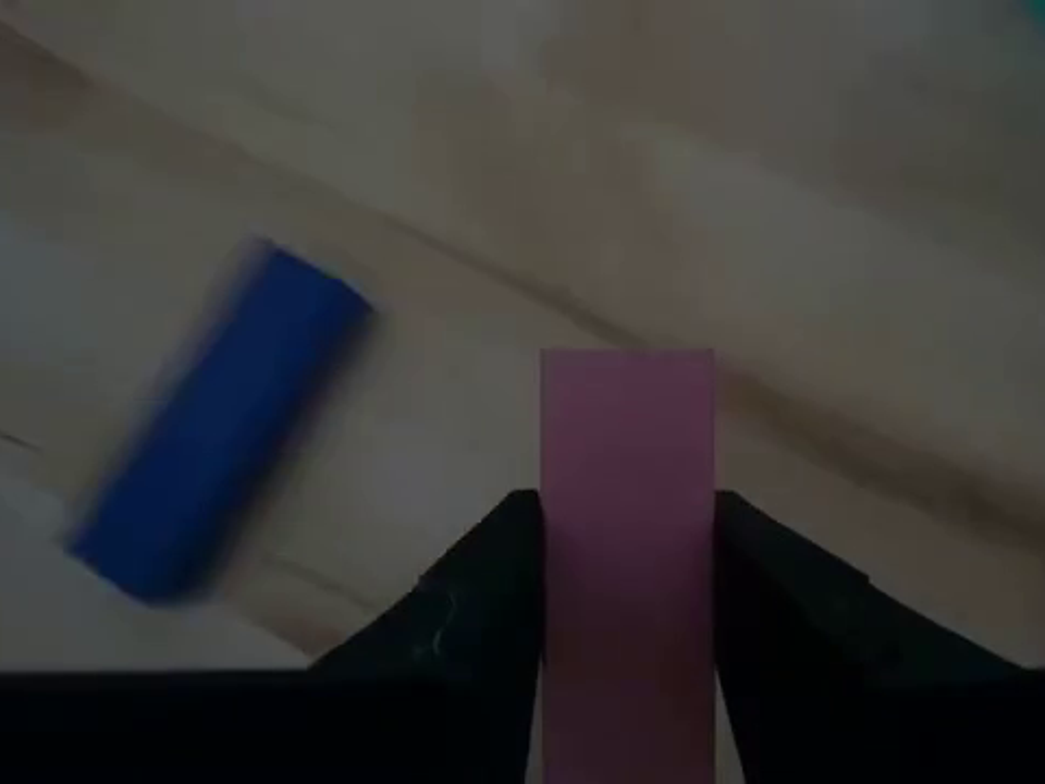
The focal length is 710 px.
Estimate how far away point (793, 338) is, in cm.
14.5
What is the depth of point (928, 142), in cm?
15.0
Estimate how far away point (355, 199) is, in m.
0.16
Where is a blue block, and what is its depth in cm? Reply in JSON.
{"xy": [151, 536], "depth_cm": 13.5}
